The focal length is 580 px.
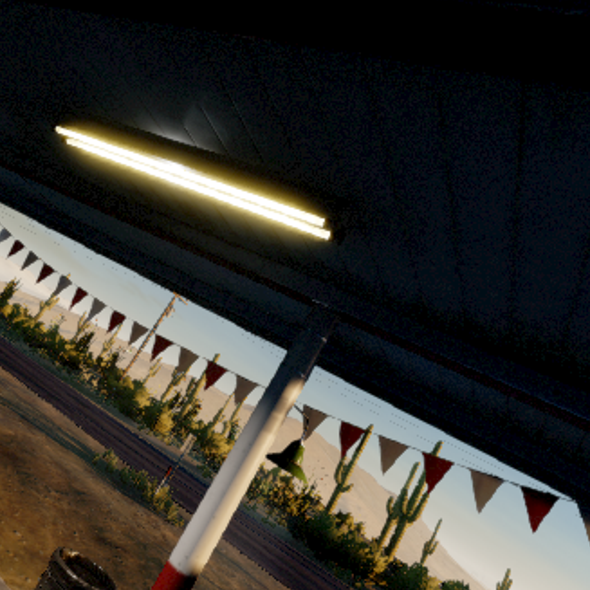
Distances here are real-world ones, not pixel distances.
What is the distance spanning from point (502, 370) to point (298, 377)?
165 cm

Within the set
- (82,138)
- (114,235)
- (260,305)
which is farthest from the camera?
(114,235)

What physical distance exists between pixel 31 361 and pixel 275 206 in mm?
28898

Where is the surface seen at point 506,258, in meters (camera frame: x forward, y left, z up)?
(3.45, -1.17, 0.23)

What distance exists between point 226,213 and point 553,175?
3227 mm

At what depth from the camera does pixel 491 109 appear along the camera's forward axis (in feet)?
7.81

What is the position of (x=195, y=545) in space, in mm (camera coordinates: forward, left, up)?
(4909, 845, -1996)

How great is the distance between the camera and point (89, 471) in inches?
530

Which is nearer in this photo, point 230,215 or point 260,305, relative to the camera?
point 230,215

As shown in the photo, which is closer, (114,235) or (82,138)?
(82,138)

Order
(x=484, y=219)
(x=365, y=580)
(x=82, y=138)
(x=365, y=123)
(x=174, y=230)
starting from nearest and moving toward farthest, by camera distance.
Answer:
(x=365, y=123) < (x=484, y=219) < (x=82, y=138) < (x=174, y=230) < (x=365, y=580)

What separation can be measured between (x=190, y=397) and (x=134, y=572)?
53.2m

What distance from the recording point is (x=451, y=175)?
295cm

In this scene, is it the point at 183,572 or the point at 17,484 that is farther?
the point at 17,484

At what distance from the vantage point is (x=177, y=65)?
3.29m

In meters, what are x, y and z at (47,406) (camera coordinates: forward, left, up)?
(18.12, 7.95, -3.47)

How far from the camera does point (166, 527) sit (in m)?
12.9

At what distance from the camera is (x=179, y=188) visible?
17.5ft

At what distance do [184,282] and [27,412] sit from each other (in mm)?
9110

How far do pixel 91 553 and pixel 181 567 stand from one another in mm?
4971

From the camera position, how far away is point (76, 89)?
4426 millimetres

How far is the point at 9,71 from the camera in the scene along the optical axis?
4.86 m

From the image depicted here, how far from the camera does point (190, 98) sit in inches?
141
